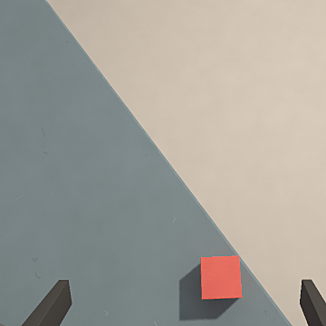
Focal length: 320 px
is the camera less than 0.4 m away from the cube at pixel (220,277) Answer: yes
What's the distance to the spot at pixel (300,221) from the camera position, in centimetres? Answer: 102.6 cm
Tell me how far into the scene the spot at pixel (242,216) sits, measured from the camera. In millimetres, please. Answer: 1072 mm
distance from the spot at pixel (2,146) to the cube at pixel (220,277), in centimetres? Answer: 21.8 cm
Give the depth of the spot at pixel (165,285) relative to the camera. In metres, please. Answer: 0.227 m
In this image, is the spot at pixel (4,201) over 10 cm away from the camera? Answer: yes
